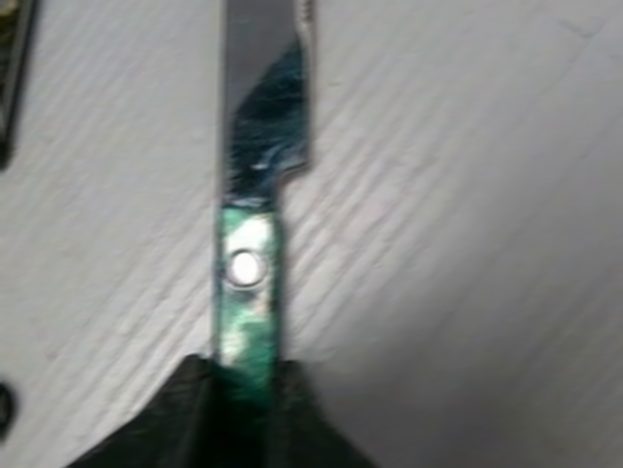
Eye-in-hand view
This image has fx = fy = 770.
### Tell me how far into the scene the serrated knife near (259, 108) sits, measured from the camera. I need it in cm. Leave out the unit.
15.3

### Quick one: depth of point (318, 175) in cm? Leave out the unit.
15.8

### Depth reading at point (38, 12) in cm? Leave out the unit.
16.5

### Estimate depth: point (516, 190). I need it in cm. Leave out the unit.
15.5

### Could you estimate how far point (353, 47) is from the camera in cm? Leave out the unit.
16.0

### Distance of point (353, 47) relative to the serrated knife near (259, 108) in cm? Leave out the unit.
2.4

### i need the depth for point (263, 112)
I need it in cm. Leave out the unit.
15.3

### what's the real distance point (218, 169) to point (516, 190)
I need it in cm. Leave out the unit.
6.0

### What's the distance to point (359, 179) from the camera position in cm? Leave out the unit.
15.7

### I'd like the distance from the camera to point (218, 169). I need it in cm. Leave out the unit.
15.9

